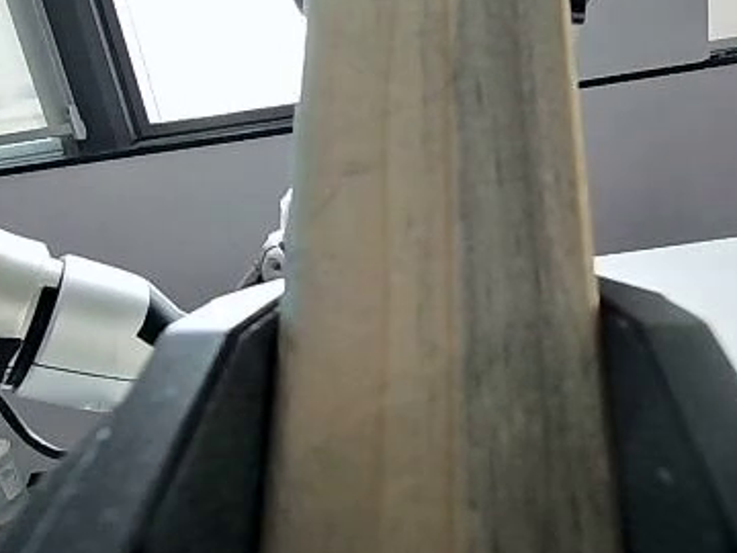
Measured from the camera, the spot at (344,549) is 75 millimeters away.
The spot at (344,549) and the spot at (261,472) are 14 millimeters apart.
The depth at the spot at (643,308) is 75 millimeters.
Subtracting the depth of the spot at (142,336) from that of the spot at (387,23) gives -306 millimeters.
